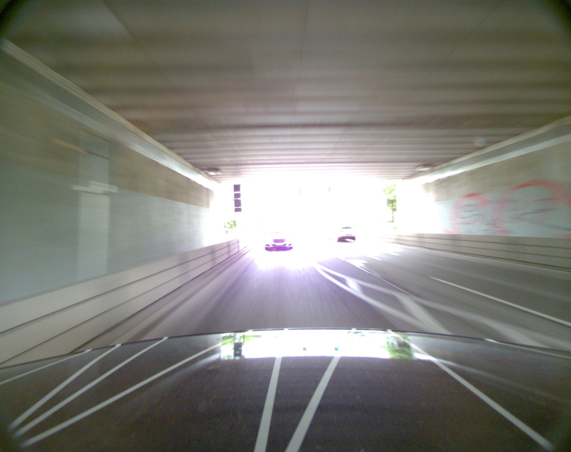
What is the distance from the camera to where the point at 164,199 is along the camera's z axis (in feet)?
26.9

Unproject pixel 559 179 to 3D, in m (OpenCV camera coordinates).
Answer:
(9.52, -1.70, 6.99)

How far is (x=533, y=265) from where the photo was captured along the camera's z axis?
5.89 meters

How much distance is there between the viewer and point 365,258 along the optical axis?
9648 millimetres

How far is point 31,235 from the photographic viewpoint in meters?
3.82

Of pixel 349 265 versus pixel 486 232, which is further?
pixel 486 232

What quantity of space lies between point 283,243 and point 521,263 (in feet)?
32.5

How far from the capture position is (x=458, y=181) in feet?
36.1

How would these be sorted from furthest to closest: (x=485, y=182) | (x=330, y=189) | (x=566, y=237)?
(x=330, y=189) → (x=485, y=182) → (x=566, y=237)

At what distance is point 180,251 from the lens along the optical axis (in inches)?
368

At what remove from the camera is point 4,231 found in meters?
3.44

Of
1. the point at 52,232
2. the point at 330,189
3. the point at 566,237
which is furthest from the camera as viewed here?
the point at 330,189

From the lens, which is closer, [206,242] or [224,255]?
[224,255]

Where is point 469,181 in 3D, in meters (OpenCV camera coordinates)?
(9.45, -2.41, 10.36)

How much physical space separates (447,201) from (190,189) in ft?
47.9

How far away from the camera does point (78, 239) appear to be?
4.70 meters

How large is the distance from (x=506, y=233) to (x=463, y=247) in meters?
2.48

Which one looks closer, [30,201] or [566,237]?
[30,201]

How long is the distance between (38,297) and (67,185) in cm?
238

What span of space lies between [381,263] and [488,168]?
699 cm

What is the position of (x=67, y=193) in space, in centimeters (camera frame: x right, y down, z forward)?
(-491, -79, 449)

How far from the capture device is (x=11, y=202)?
11.7 ft

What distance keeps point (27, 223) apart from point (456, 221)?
16169 mm
